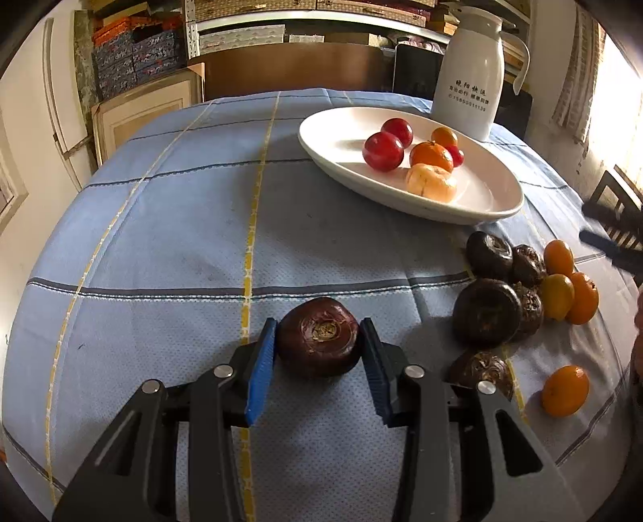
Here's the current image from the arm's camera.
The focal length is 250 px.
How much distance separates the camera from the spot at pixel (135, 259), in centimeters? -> 15.9 centimeters.
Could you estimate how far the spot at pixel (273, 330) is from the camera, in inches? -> 4.4 inches.
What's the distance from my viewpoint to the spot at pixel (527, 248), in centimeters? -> 15.5 centimeters.
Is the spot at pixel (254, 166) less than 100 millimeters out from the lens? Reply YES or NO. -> NO.
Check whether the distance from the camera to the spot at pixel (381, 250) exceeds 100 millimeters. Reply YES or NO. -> YES.
